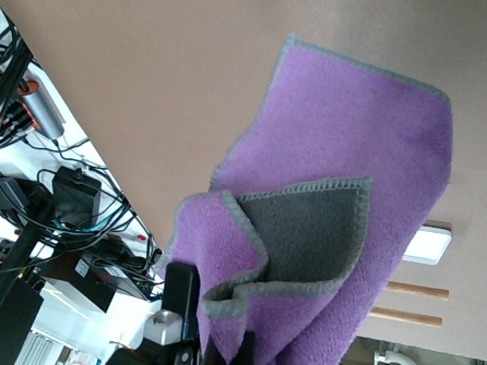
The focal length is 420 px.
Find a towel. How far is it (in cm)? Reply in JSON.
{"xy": [318, 201], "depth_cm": 17.5}
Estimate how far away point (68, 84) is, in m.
0.558
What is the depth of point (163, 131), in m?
0.587
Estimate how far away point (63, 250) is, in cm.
95.4
